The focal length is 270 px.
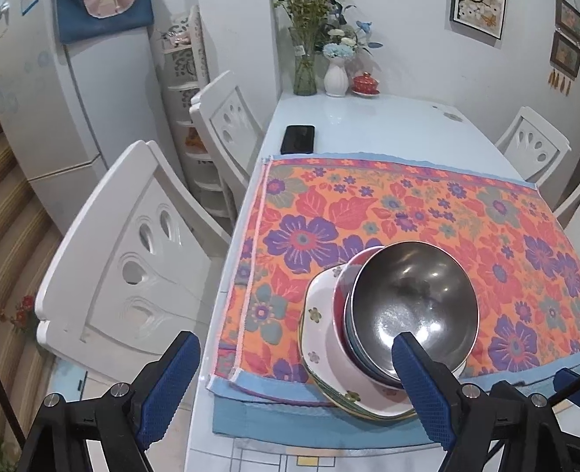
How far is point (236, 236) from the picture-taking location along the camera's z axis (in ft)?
1.435

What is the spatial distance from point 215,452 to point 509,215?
2.234 feet

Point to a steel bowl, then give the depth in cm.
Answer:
(414, 306), 21.4 cm

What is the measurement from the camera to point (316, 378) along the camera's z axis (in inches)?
9.03

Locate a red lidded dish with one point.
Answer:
[366,84]

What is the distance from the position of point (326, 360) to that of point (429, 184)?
440 mm

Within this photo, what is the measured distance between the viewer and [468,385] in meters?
0.065

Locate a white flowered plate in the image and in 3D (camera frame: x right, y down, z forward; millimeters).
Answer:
(322, 341), at (34, 107, 260)

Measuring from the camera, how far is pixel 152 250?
0.383 metres

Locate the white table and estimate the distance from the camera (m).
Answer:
[375,117], 0.790 m

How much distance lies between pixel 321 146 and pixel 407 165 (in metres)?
0.213

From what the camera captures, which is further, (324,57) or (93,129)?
(324,57)

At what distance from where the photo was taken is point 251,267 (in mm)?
377

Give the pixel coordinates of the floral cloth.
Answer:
(406, 214)

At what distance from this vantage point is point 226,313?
33.2 cm

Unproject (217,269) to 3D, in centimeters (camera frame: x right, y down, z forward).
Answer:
(-14.7, 6.6, 53.1)

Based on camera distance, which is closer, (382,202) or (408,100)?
(382,202)

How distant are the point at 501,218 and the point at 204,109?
68.3cm

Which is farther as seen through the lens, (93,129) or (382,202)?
(93,129)

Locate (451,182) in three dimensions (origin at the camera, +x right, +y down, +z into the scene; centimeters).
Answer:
(36.2, -12.8, 51.9)

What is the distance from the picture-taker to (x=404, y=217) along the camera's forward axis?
44.3 centimetres

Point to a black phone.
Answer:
(298, 139)

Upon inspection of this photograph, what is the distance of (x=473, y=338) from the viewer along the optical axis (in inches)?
6.89
